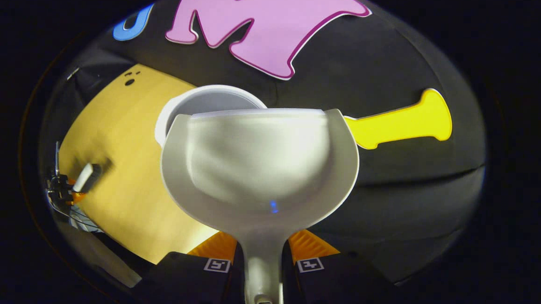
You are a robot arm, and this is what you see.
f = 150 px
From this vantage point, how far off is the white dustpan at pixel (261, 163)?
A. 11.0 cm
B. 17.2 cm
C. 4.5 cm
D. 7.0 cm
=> B
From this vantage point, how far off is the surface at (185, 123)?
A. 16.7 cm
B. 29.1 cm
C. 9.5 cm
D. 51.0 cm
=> A
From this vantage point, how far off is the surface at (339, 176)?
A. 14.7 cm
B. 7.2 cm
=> A
